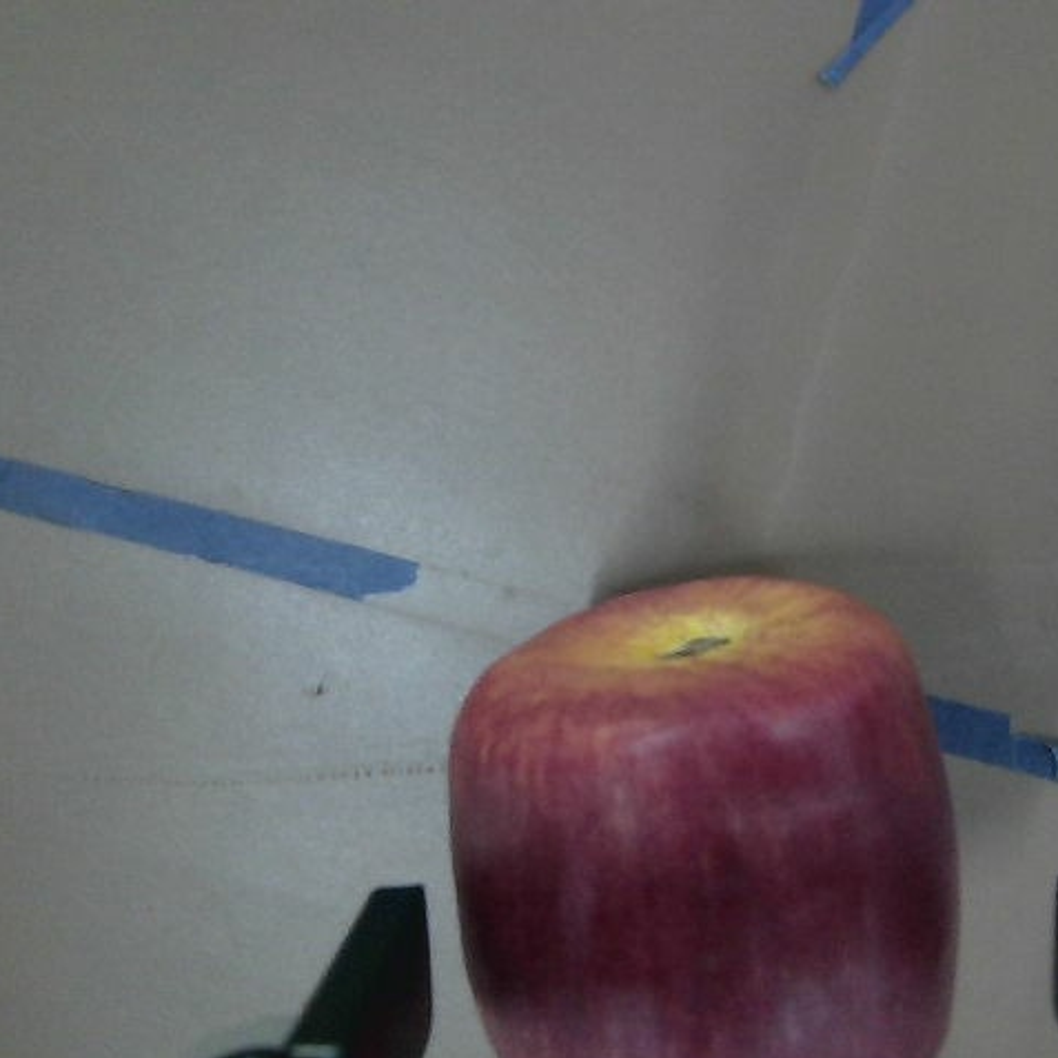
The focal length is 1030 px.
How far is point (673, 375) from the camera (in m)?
0.175
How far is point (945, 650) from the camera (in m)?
0.181
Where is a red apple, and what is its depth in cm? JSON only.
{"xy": [706, 830], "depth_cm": 12.1}
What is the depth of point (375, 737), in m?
0.194
